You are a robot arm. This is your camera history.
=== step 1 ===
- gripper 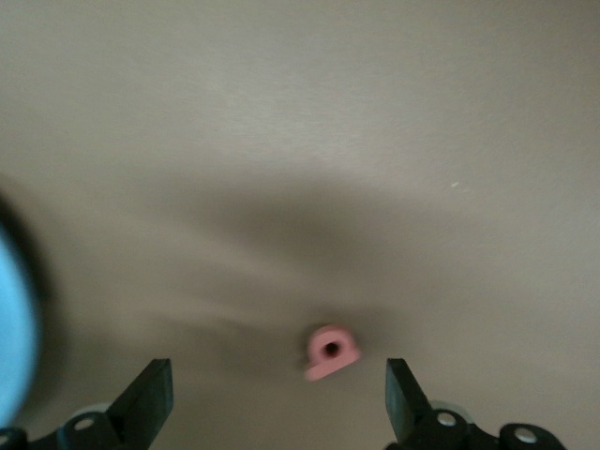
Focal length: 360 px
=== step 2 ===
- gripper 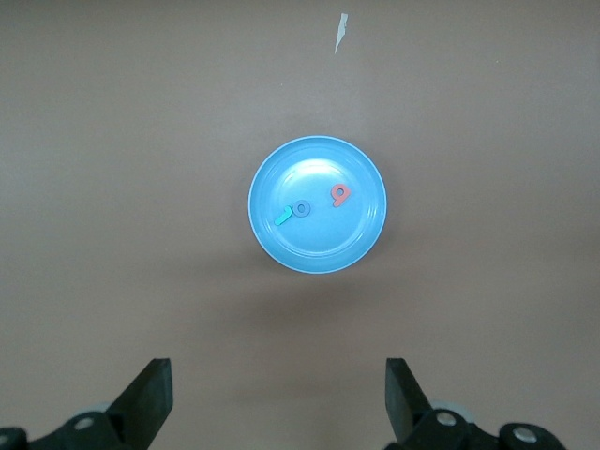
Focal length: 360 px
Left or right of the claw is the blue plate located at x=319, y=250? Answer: I'm going with right.
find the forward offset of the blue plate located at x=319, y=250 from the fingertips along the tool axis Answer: Approximately 37.9cm.
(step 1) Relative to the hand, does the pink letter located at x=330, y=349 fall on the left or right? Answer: The pink letter located at x=330, y=349? right.
